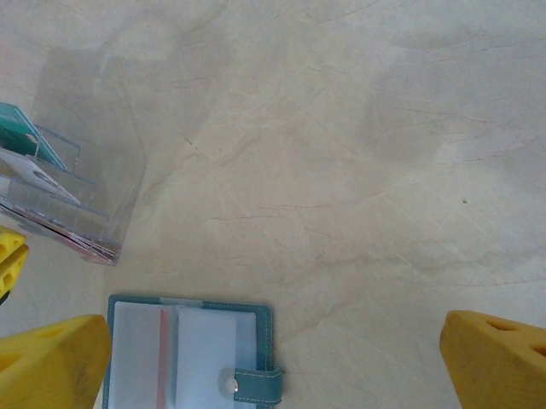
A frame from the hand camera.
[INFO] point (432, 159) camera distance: 0.215 m
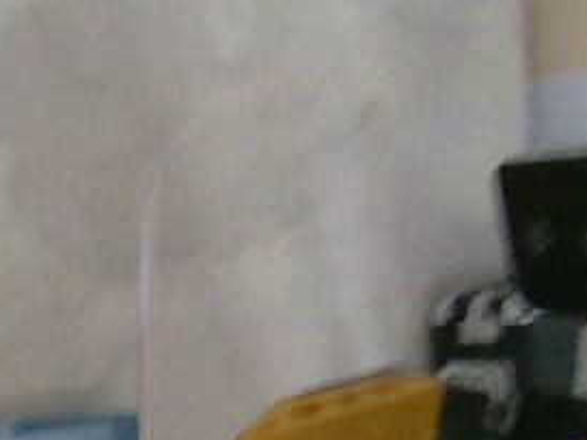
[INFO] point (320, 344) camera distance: 0.453 m
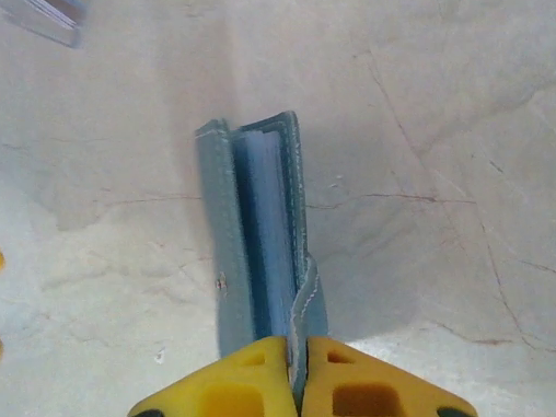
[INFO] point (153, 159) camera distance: 0.208 m
